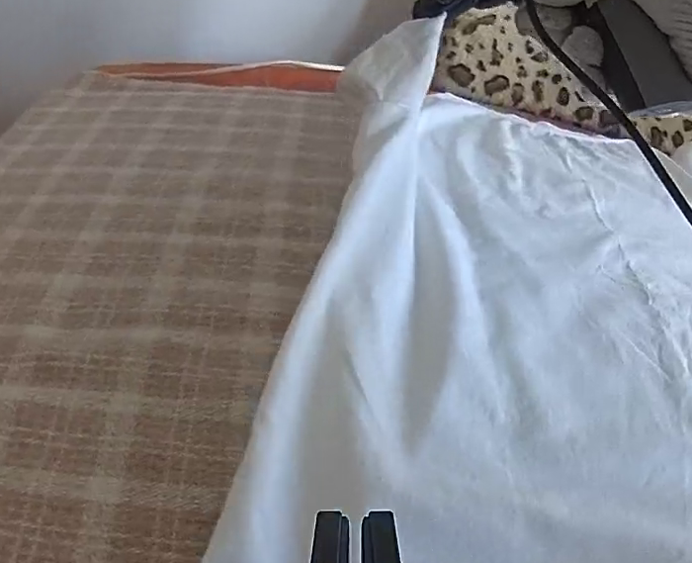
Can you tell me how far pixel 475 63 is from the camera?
1.889 ft

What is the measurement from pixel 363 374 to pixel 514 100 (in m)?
0.447

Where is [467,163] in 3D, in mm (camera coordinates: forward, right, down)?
(423, 85, -85)

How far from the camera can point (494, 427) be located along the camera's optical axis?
21.8cm

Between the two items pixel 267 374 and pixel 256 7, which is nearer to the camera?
pixel 267 374

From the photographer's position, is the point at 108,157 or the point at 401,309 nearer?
the point at 401,309

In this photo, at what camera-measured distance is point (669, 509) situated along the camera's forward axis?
0.635 feet

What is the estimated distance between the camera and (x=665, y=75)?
0.244 meters

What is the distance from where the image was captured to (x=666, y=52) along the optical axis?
240 mm

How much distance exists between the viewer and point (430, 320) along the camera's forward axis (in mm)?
265

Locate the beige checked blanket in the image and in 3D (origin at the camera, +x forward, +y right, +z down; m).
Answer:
(1, 348), at (0.220, -0.141, 0.023)

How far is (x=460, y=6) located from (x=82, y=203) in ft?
0.873

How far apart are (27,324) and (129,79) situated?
0.346 meters

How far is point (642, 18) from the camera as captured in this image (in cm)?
24.3

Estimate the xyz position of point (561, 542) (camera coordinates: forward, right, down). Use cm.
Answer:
(17.9, 7.2, 8.5)

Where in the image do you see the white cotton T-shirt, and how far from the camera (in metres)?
[564, 388], 0.243 metres

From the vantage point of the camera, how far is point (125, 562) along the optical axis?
16.3 cm

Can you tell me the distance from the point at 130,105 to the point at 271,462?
1.197 ft

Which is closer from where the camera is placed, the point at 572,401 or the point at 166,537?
the point at 166,537
